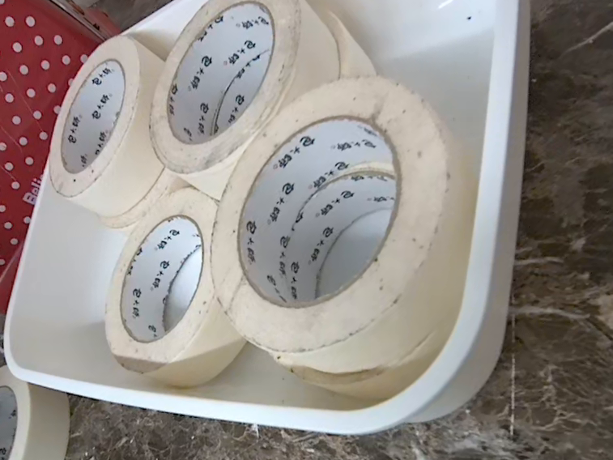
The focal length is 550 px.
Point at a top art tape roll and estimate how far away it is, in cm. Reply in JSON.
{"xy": [252, 52], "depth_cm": 33.9}
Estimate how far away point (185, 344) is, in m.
0.307
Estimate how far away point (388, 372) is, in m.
0.212
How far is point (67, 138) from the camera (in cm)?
41.9
